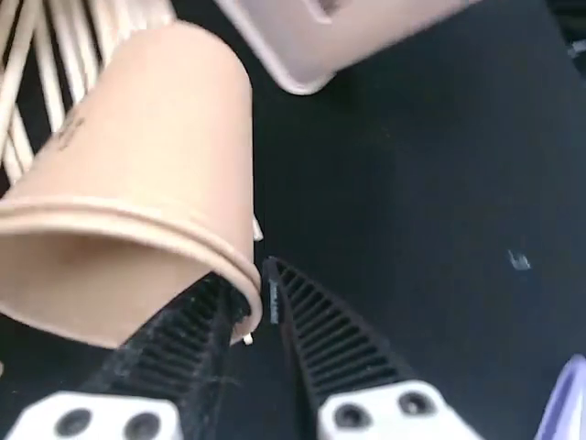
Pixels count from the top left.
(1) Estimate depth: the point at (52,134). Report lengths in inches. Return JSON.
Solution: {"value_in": 7.2}
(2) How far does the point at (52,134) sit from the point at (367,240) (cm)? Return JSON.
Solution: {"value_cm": 17.9}
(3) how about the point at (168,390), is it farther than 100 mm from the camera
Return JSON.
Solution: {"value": false}
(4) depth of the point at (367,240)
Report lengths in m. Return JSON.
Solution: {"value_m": 0.260}
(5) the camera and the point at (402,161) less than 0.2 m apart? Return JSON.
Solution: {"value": false}
